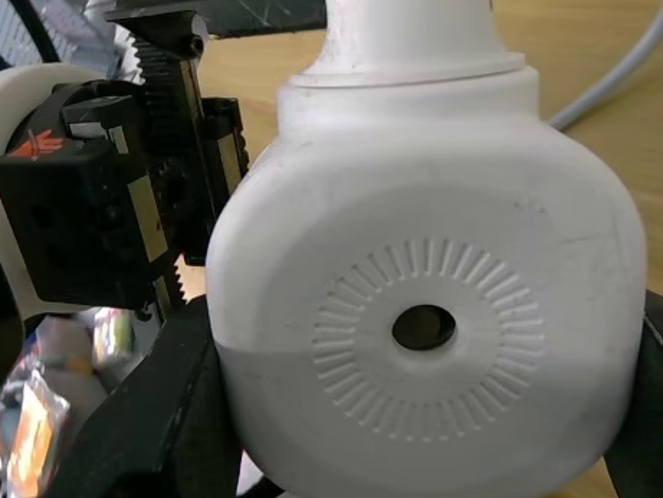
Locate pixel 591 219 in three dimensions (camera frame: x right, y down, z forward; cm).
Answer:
(3.1, -0.3, 6.4)

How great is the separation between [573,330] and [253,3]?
7.0 centimetres

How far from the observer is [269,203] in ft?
0.217

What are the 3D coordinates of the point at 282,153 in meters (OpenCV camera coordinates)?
(-0.006, -0.012, 0.070)

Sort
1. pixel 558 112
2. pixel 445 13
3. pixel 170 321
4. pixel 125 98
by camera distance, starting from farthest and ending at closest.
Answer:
pixel 558 112
pixel 125 98
pixel 170 321
pixel 445 13

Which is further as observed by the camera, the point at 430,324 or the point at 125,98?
the point at 125,98

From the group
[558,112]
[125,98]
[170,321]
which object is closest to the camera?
[170,321]

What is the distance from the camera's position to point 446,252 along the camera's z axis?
6.7cm

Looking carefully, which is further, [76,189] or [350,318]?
[76,189]

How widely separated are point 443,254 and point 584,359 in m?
0.023

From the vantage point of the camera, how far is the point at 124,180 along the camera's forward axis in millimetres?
114

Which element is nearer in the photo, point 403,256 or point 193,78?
point 403,256

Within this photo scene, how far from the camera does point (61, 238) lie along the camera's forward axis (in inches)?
4.58

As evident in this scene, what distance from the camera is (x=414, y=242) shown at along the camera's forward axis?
67mm

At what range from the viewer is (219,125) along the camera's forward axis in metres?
0.134

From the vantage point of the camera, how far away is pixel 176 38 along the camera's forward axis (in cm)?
11.0

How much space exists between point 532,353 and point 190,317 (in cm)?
4.9

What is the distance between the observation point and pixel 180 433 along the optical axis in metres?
0.061

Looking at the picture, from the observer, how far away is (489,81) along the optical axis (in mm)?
64

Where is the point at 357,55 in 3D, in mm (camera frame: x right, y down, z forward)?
(3, -23, 66)

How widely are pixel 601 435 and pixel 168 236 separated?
96 millimetres

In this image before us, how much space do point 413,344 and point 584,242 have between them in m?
0.025

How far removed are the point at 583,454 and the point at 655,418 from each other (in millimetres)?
12
